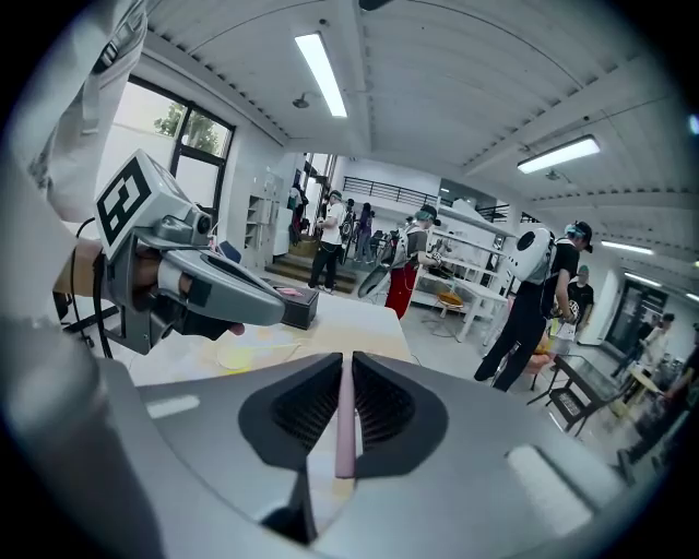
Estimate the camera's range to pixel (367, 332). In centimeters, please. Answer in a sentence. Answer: Relative to the camera, pixel (367, 332) sits at a depth of 58.7 cm.
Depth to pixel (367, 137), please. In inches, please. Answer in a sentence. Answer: In camera coordinates, pixel (367, 137) has a depth of 88.0 in.
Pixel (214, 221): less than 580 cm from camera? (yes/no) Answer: Yes.
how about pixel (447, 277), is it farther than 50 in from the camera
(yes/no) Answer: Yes.
